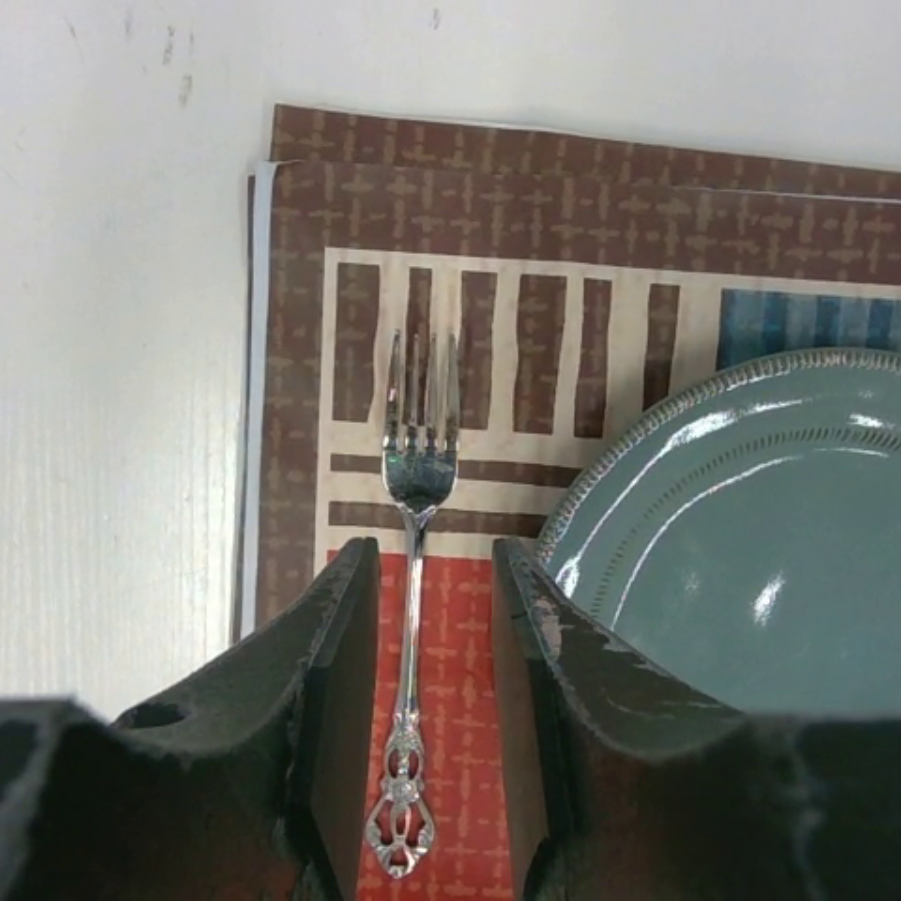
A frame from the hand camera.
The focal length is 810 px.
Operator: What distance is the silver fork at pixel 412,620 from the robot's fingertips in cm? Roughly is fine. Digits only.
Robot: 15
